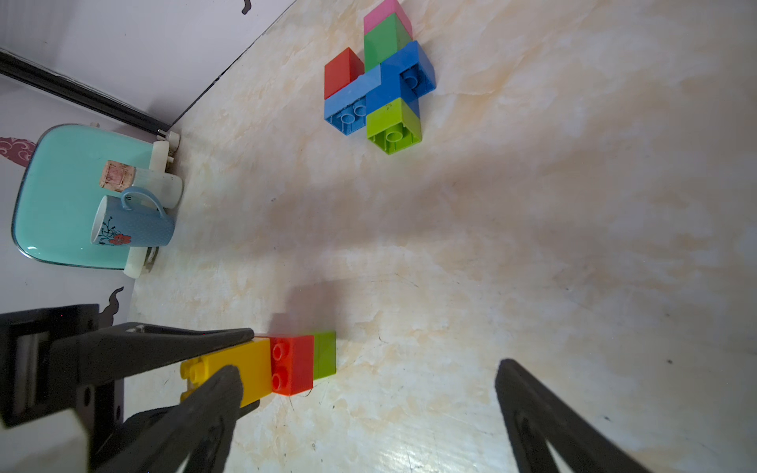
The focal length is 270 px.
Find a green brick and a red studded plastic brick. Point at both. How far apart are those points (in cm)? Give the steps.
Green brick: pixel (392, 123), depth ~ 19.1 cm
Red studded plastic brick: pixel (293, 349), depth ~ 17.5 cm
Gap across the image ~ 15.9 cm
Depth gap = 19.1 - 17.5 = 1.6 cm
Distance = sqrt(gap across the image**2 + depth gap**2) = sqrt(15.9**2 + 1.6**2) = 16.0 cm
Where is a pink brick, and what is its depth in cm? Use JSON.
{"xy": [371, 18], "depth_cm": 22.9}
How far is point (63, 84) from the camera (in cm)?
58.6
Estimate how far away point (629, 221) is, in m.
0.129
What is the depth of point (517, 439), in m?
0.085
